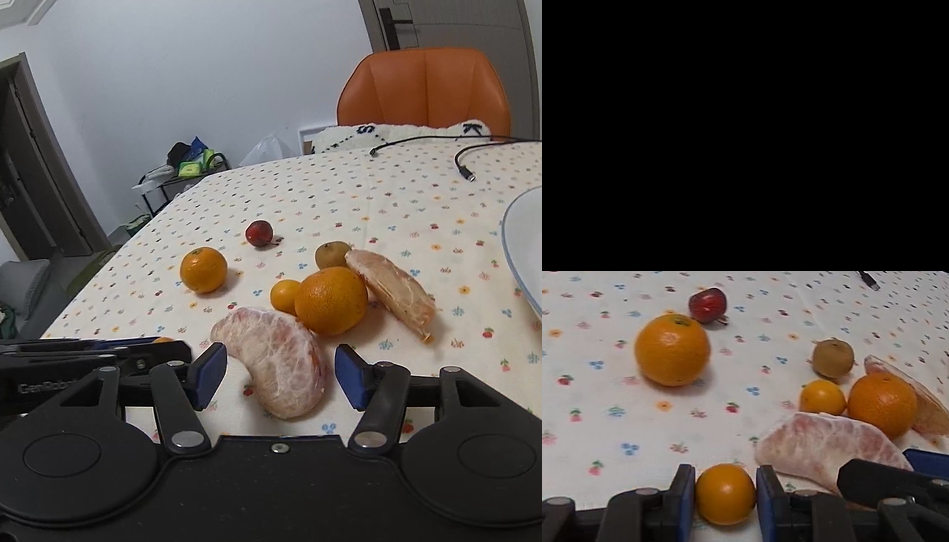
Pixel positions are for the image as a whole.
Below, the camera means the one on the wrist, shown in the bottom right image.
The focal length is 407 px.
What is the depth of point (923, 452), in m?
0.185
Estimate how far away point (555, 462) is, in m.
0.162
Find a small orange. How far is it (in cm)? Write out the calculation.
Position in the image: (725, 494)
Endpoints: (725, 463), (725, 527)
Size in pixels = 527 - 463 = 64 px
Real size ≈ 2.5 cm
Distance from the camera = focal length × real size / size in pixels = 407 × 2.5 / 64 = 15.9 cm
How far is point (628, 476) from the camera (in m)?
0.169
